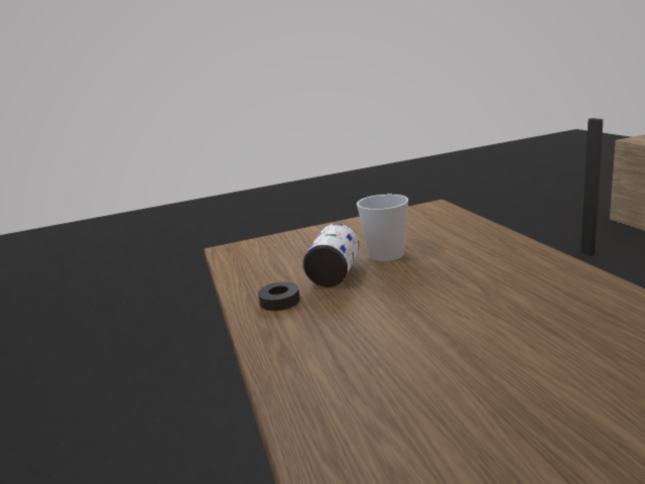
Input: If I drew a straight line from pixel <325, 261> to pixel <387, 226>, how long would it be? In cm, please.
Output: 13.7
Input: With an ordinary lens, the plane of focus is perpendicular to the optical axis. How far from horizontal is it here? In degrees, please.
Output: 70
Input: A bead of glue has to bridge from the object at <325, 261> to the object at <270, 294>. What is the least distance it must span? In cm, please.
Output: 2.7
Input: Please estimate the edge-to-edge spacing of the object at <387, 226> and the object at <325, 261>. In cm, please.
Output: 1.8
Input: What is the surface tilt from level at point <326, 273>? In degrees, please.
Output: 90
